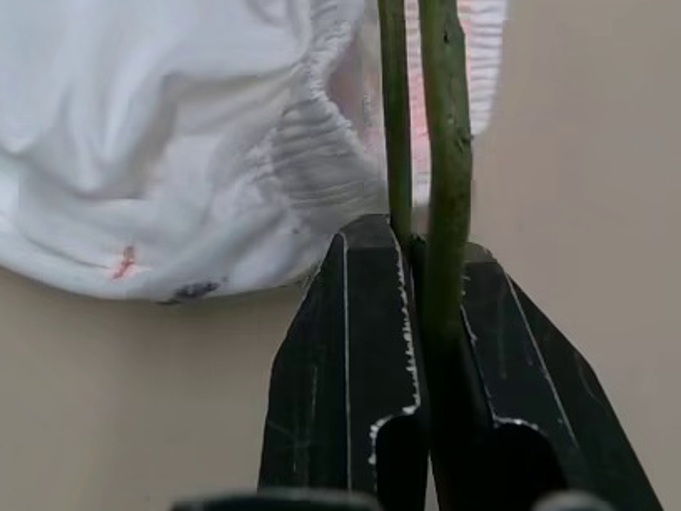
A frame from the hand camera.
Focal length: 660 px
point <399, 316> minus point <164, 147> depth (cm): -8.1
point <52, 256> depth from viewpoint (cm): 14.6
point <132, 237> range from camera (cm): 14.4
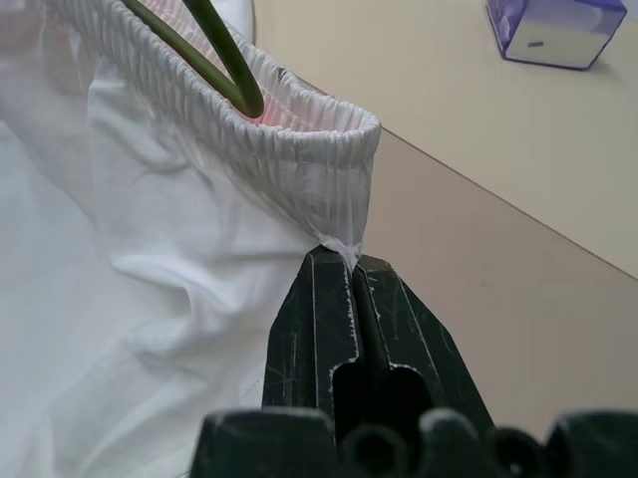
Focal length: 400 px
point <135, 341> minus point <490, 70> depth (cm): -22.5
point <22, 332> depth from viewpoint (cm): 19.7
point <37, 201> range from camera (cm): 23.7
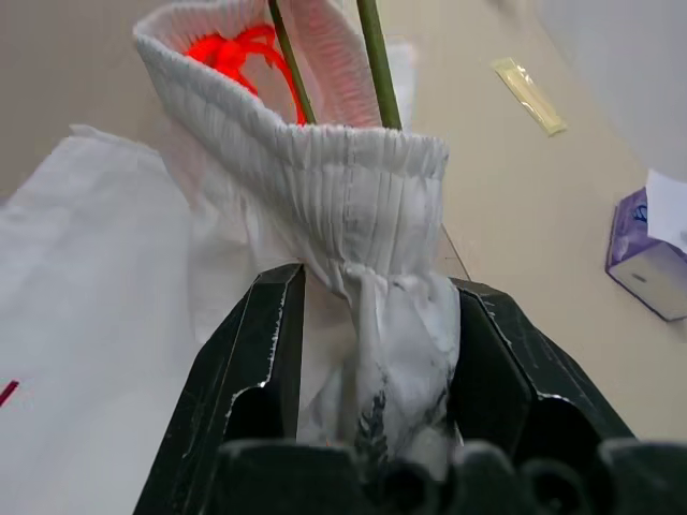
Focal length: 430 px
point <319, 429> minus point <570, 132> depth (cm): -49.1
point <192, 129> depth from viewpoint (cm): 12.5
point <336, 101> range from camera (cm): 15.2
